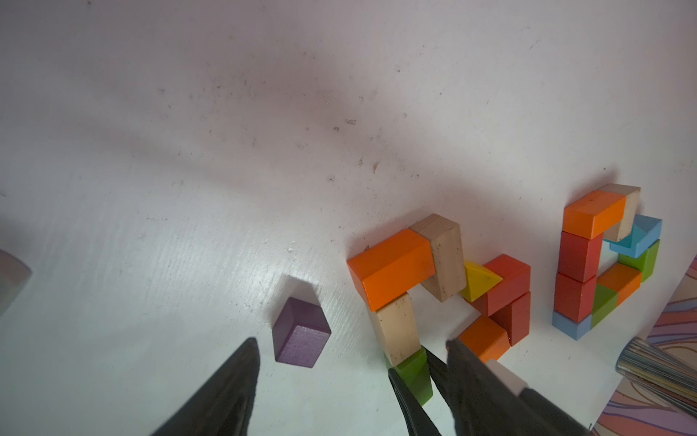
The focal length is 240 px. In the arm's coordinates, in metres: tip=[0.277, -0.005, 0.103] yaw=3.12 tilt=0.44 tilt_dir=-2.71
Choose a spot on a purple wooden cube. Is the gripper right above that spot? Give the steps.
Purple wooden cube: pixel (302, 332)
Spot straight below the gripper: (299, 255)
Offset right in the picture ≈ -0.006 m
Offset up in the picture ≈ -0.040 m
Picture right, in the arm's axes = (cos(yaw), sin(yaw)) = (cos(3.12), sin(3.12)) = (-1.000, 0.022)
Picture up, in the arm's axes = (-sin(yaw), cos(yaw)) = (-0.022, -1.000)
Move = offset right × picture right + offset up × picture up = -0.006 × (-1.000, 0.022) + (-0.040) × (-0.022, -1.000) = (0.007, 0.040) m
New position = tip + move = (0.277, -0.005) + (0.007, 0.040) = (0.284, 0.035) m
Length of the move = √(0.007² + 0.040²) = 0.041 m
Lined up (within 0.02 m)? 0.041 ≥ 0.02, so no
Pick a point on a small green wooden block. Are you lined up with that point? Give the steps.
Small green wooden block: pixel (415, 372)
Spot straight below the gripper: (299, 255)
Offset right in the picture ≈ 0.088 m
Offset up in the picture ≈ -0.109 m
Picture right, in the arm's axes = (cos(yaw), sin(yaw)) = (cos(3.12), sin(3.12)) = (-1.000, 0.022)
Picture up, in the arm's axes = (-sin(yaw), cos(yaw)) = (-0.022, -1.000)
Move = offset right × picture right + offset up × picture up = 0.088 × (-1.000, 0.022) + (-0.109) × (-0.022, -1.000) = (-0.086, 0.111) m
New position = tip + move = (0.277, -0.005) + (-0.086, 0.111) = (0.191, 0.106) m
Length of the move = √((-0.086)² + 0.111²) = 0.140 m
Lined up (within 0.02 m)? 0.140 ≥ 0.02, so no
